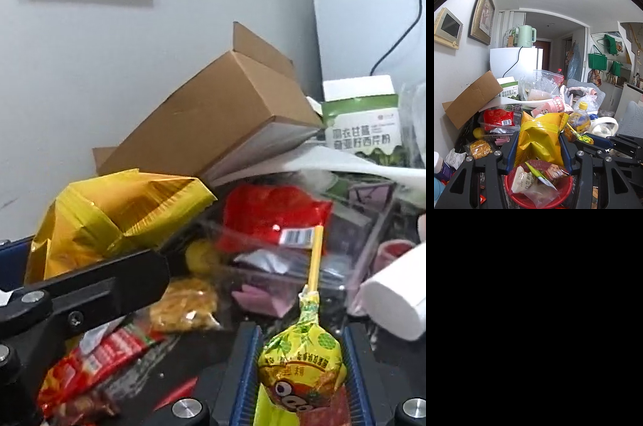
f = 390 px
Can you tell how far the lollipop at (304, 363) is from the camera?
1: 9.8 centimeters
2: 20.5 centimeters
1

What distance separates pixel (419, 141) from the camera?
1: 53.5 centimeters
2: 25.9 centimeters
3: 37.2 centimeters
1

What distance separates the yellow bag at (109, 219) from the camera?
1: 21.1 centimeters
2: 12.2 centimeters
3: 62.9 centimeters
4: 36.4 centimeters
2

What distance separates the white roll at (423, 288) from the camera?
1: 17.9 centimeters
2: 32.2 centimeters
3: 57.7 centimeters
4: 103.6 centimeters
2

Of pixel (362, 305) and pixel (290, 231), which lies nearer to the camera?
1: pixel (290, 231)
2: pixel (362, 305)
2

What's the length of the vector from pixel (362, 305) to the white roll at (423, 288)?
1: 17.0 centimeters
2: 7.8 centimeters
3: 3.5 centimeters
2

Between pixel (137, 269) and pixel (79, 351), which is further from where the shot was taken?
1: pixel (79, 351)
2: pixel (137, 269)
1

